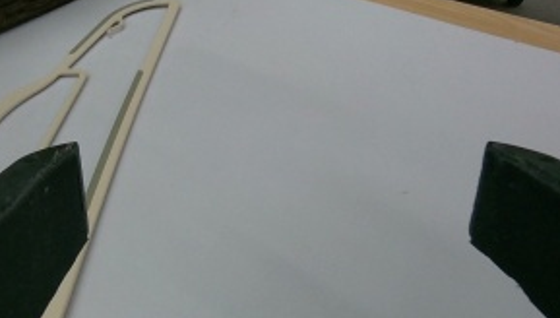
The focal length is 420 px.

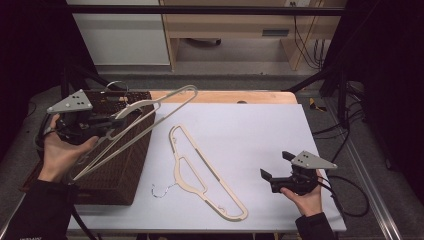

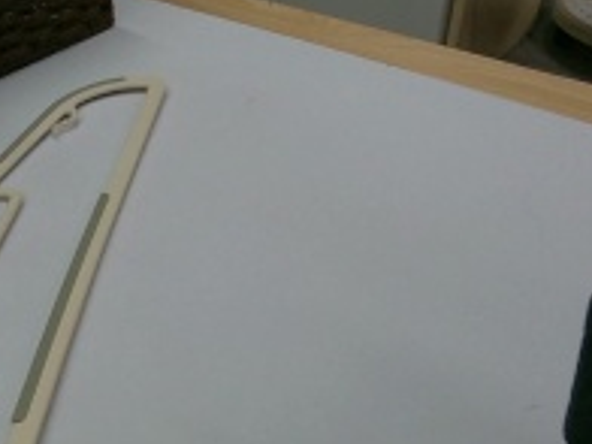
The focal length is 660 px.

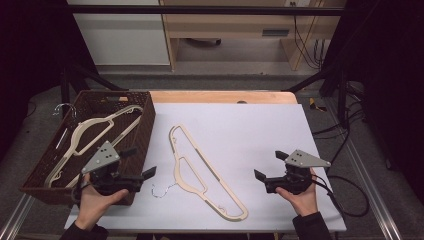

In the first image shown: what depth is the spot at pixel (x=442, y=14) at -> 45.5 cm
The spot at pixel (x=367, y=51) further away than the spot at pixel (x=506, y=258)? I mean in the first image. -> yes
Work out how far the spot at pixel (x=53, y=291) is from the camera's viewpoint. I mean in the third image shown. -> 29.2 cm
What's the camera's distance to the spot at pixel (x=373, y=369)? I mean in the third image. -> 26.6 cm
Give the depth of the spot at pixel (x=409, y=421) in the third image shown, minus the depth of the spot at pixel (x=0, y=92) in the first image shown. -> -7.8 cm
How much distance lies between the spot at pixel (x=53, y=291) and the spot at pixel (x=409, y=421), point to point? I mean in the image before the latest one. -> 16.6 cm
